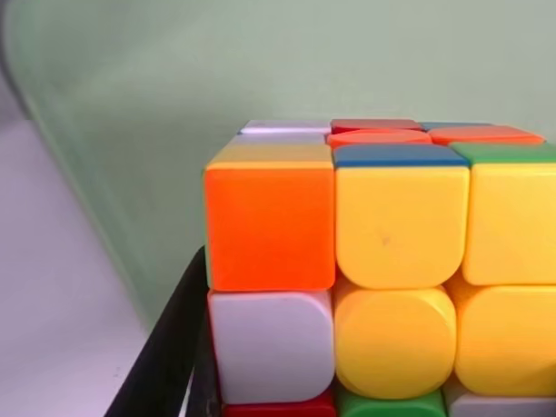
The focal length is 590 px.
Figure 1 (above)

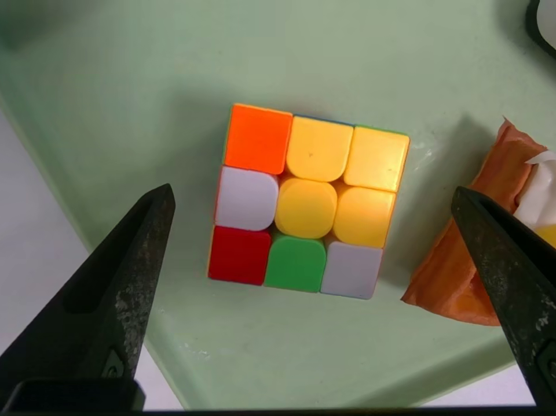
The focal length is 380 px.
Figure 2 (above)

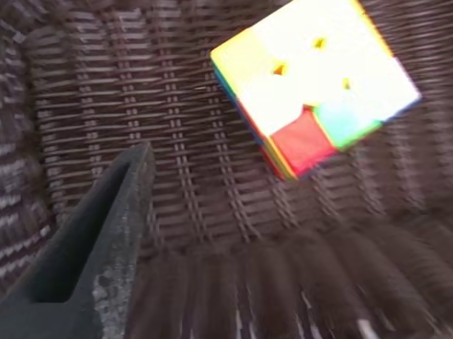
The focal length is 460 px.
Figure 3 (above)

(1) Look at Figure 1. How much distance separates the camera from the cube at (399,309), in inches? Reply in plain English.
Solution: The camera is separated from the cube at (399,309) by 3.9 inches.
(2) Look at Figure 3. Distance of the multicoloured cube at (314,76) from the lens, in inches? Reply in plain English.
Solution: Judging by eye, the multicoloured cube at (314,76) is 7.1 inches from the camera.
